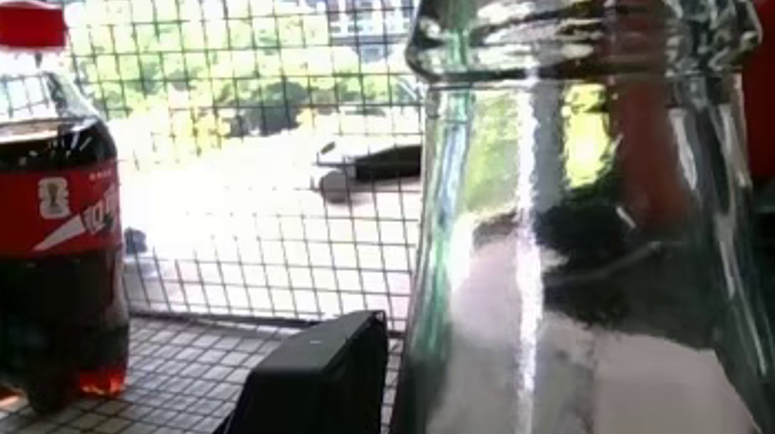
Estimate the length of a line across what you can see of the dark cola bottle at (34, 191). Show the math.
True size ≈ 16.3 cm
Edges: (14, 0), (57, 407)
Size in pixels = √((57 - 14)² + (407 - 0)²) = 409 px
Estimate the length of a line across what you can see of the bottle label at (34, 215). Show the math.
True size ≈ 3.3 cm
Edges: (32, 171), (37, 255)
Size in pixels = √((37 - 32)² + (255 - 171)²) = 84 px
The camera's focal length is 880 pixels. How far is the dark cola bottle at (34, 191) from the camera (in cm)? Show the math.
Distance = focal length × true size / size in pixels = 880 × 16.3 / 409 = 35.1 cm
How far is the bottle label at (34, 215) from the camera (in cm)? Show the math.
Distance = focal length × true size / size in pixels = 880 × 3.3 / 84 = 34.6 cm
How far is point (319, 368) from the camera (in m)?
0.080
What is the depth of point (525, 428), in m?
0.074
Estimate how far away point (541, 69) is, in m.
0.075
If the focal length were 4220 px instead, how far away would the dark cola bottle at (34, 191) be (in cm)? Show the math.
Distance = focal length × true size / size in pixels = 4220 × 16.3 / 409 = 168.2 cm
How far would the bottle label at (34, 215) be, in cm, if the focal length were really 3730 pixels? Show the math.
Distance = focal length × true size / size in pixels = 3730 × 3.3 / 84 = 146.5 cm
